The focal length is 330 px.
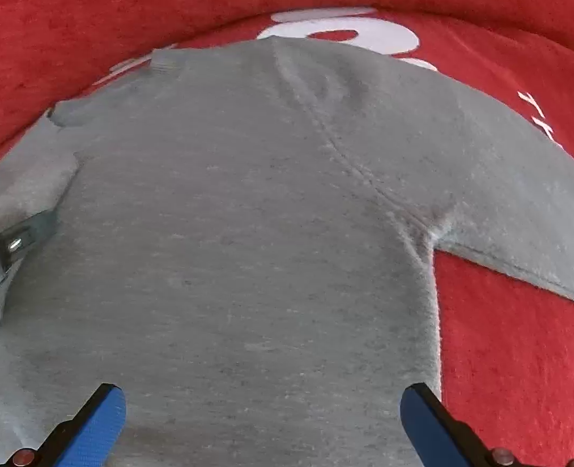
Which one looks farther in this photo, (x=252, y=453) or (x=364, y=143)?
(x=364, y=143)

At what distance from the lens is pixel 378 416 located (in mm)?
151

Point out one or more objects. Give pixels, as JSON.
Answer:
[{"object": "unfolded sleeve", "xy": [562, 227]}]

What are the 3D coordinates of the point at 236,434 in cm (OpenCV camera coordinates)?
(-2.7, 11.0, 15.5)

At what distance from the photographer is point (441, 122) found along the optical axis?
0.213 metres

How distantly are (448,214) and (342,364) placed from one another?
0.110m

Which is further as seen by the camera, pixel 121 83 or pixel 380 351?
pixel 121 83

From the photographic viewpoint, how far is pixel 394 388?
0.508ft

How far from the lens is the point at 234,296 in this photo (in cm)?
18.3

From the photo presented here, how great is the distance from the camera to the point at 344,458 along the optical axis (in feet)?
0.474

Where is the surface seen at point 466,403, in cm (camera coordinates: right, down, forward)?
(10.8, 9.3, 15.2)

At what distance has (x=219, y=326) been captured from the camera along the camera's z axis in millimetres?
178

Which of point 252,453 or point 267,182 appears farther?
point 267,182

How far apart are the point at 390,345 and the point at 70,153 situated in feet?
0.986

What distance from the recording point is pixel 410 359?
159 millimetres

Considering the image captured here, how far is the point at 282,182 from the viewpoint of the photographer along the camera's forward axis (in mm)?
204

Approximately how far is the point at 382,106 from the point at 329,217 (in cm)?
9.9

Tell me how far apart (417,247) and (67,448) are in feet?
0.600
